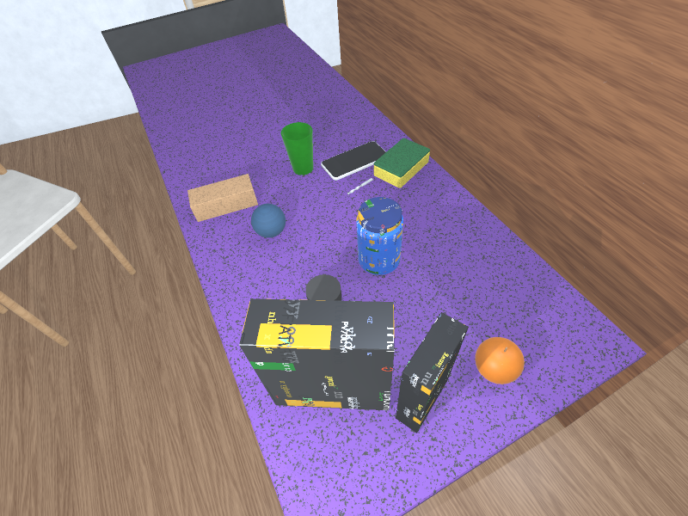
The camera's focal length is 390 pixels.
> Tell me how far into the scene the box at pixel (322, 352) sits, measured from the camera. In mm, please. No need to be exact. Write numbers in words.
Four hundred twenty-five millimetres.
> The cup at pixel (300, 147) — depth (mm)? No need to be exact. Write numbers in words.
Eight hundred thirty-two millimetres.
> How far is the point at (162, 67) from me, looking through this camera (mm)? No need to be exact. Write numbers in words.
One thousand two hundred sixty-six millimetres.
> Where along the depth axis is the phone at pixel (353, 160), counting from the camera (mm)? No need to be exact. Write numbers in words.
Nine hundred nine millimetres.
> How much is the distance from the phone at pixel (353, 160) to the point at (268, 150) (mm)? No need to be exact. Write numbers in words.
Two hundred sixteen millimetres.
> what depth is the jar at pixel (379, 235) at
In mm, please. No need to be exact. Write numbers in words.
Six hundred twenty-nine millimetres.
